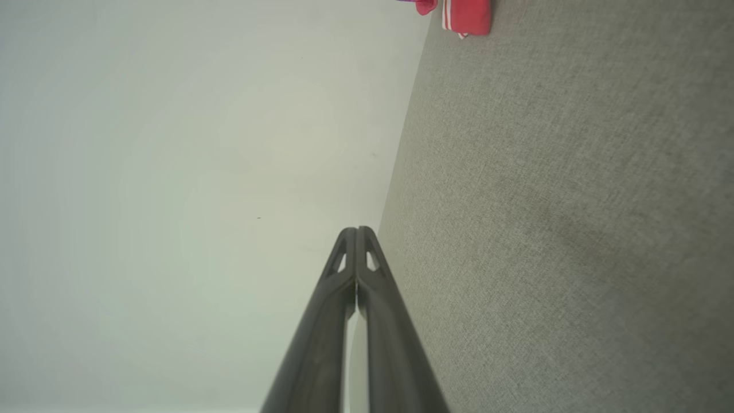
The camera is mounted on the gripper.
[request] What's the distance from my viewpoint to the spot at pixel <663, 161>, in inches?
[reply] 4.1 inches
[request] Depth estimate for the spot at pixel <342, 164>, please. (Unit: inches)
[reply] 23.8 inches
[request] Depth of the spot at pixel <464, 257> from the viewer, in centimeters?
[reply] 22.5 centimeters
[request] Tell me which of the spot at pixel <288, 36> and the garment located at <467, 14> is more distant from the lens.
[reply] the spot at pixel <288, 36>
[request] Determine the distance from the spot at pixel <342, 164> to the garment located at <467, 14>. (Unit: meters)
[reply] 0.413 meters
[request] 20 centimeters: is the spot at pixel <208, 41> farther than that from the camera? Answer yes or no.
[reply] yes
